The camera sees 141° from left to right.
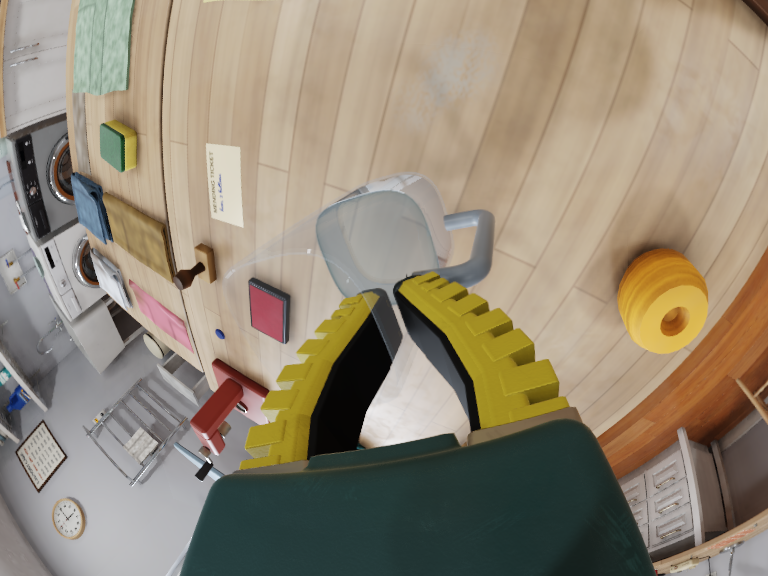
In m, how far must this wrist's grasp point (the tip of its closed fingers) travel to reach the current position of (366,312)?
0.023

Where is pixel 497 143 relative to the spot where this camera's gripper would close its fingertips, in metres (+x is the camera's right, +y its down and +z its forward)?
(0.081, -0.123, 0.072)

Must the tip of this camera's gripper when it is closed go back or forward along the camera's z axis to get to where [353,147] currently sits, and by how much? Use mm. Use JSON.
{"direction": "forward", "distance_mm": 114}

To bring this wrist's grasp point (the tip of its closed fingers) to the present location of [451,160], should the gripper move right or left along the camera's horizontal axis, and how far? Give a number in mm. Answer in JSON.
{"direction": "right", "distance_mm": 48}

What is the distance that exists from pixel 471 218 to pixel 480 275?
0.085 metres

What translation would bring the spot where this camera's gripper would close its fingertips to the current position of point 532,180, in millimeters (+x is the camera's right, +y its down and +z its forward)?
(111, -96, 77)

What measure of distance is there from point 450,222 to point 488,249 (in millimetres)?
72

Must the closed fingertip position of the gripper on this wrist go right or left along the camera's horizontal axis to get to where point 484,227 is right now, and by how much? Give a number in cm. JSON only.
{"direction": "right", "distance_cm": 5.3}

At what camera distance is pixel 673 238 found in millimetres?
186

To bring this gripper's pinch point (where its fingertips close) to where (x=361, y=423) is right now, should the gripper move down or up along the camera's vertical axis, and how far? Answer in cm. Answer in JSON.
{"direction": "down", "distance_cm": 3.7}

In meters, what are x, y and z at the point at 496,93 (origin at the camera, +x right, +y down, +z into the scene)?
(0.084, -0.145, 0.191)

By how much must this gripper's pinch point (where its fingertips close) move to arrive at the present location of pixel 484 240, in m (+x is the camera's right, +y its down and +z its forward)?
(0.047, -0.037, 0.020)

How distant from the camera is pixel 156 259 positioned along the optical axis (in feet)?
1.494

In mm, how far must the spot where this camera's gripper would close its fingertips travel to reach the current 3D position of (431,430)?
366

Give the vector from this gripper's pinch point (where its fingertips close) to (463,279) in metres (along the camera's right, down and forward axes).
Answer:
(0.030, -0.015, 0.000)

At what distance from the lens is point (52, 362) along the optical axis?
5.144 feet

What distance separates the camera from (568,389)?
309 mm

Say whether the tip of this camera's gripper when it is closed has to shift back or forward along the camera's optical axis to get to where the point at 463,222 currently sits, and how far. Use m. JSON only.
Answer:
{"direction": "forward", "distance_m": 0.076}

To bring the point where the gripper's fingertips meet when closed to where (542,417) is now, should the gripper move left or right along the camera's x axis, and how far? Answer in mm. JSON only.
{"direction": "right", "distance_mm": 25}
